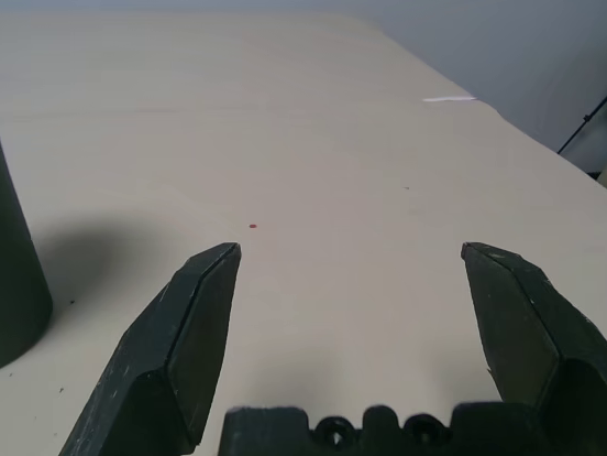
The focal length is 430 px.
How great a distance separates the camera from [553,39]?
140.6 centimetres

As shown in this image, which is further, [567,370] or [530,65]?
[530,65]

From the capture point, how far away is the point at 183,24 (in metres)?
0.740

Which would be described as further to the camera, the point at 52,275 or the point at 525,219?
the point at 525,219

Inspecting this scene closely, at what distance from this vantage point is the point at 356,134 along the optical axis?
1.213ft

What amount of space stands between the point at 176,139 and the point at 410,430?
1.089 feet

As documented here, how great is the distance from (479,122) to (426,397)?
309 millimetres

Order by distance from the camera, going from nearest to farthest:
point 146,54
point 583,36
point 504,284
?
point 504,284 → point 146,54 → point 583,36

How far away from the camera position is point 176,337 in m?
0.086

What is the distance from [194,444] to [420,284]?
153 mm

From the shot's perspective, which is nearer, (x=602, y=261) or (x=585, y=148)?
(x=602, y=261)

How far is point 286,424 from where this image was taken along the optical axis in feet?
0.202

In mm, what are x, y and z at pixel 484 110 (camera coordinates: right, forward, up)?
(180, 428, 117)

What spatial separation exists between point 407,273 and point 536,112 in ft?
5.254

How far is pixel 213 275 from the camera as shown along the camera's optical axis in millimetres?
106

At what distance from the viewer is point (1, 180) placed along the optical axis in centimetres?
16.2

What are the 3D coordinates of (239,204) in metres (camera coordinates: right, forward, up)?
(-0.040, 0.277, 0.015)

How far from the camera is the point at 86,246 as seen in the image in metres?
0.240

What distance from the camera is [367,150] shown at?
1.132 ft

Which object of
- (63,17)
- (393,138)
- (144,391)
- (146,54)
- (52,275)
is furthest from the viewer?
(63,17)

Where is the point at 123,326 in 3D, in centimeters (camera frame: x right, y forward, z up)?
(-7.9, 19.3, -4.3)

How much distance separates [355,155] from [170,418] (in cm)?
27.7

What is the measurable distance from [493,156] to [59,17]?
79.2 cm
